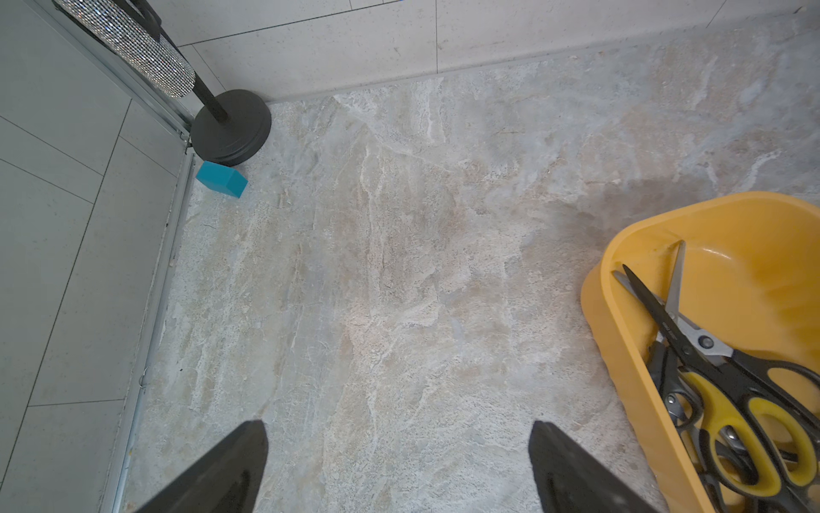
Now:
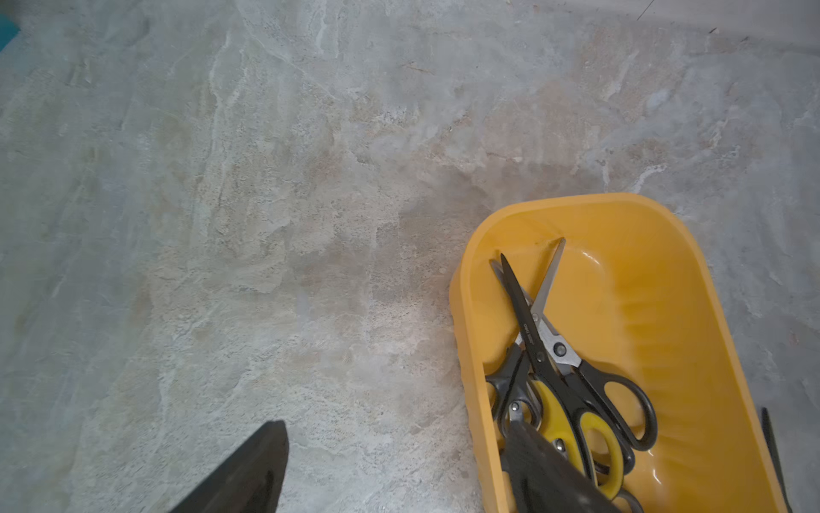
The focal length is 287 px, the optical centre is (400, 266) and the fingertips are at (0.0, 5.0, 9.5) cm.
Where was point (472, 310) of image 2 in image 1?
[620, 315]
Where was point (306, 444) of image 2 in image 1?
[483, 442]
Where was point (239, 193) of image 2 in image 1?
[395, 256]
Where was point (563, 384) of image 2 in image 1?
[719, 374]
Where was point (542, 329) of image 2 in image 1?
[681, 326]
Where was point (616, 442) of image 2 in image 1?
[798, 426]
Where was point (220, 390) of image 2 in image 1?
[410, 403]
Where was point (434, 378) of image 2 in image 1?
[583, 380]
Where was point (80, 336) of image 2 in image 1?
[312, 371]
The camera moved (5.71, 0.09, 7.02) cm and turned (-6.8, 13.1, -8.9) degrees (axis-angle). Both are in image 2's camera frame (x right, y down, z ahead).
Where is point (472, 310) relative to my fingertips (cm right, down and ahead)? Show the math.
Same point in image 1: (620, 315)
Lens distortion: small
Without the rotation = (620, 315) rotated by (6.8, -13.1, 8.9) degrees = (522, 301)
Parallax in x = 522 - 472 = 50 px
Pixels from centre = 522 - 400 = 122 px
Depth = (focal length · move right - pixels from centre · move ahead) / parallax = (287 · 5.71 - 122 · 7.02) / 50 = (1638.77 - 856.44) / 50 = 782.33 / 50 = 15.6 cm
Right of the camera ≈ 3.9 cm
Down from the camera ≈ 2.2 cm
From the fingertips = (right, down, depth) - fingertips = (3.9, 2.2, 15.6) - (0.0, 5.0, 9.5) = (3.9, -2.8, 6.1) cm
Between the fingers? no
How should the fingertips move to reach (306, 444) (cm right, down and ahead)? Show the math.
Same point in image 1: (483, 442)
Lens distortion: small
Without the rotation = (483, 442) rotated by (6.8, -13.1, 8.9) degrees = (390, 399)
Parallax in x = 390 - 306 = 84 px
Pixels from centre = 390 - 400 = -10 px
Depth = (focal length · move right - pixels from centre · move ahead) / parallax = (287 · 5.71 - (-10) · 7.02) / 84 = (1638.77 - (-70.2)) / 84 = 1708.97 / 84 = 20.3 cm
Right of the camera ≈ -6.7 cm
Down from the camera ≈ 11.7 cm
From the fingertips = (right, down, depth) - fingertips = (-6.7, 11.7, 20.3) - (0.0, 5.0, 9.5) = (-6.7, 6.7, 10.8) cm
Between the fingers? no
